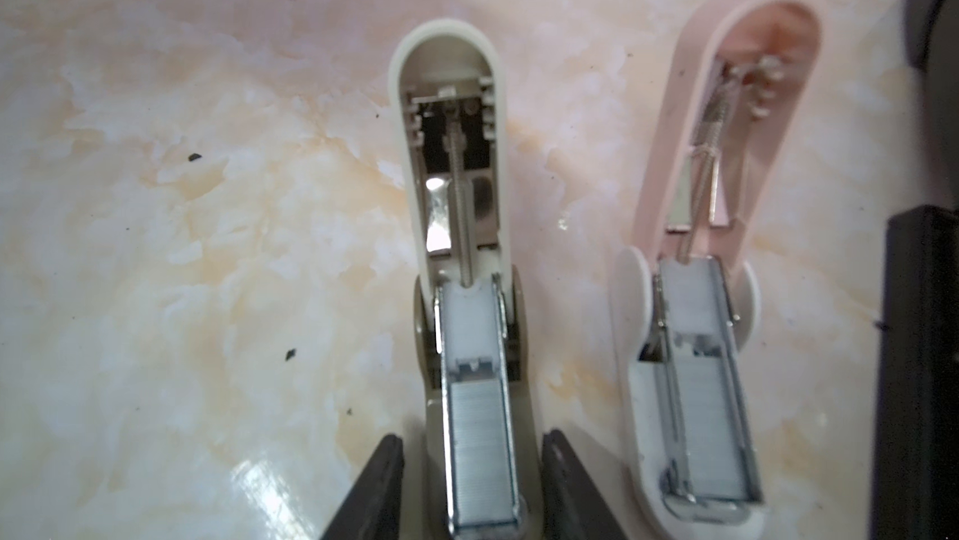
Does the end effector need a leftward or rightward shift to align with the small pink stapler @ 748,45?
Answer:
I'm going with right.
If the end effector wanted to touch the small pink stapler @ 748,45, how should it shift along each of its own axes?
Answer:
Move the gripper 5.3 cm to the right, 8.6 cm up and 1.6 cm forward.
